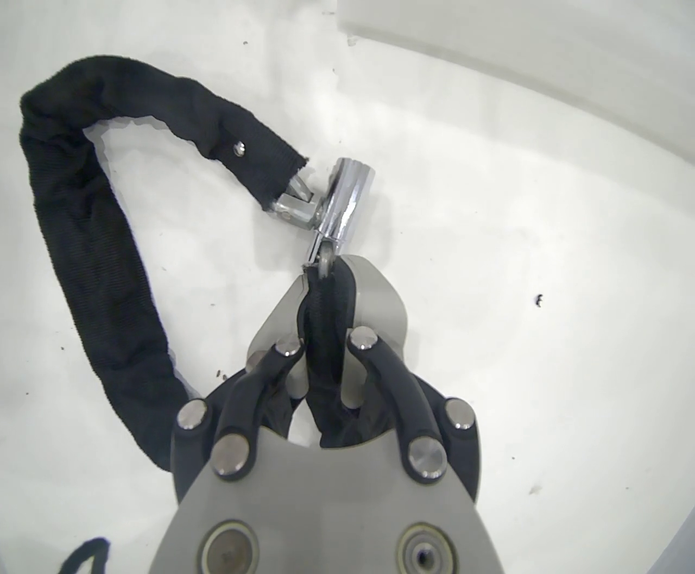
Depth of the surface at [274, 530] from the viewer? 4.6 cm
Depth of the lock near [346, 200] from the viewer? 11.2 cm
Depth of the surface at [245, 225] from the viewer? 13.0 cm
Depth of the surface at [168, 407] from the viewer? 13.1 cm
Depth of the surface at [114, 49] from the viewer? 11.5 cm
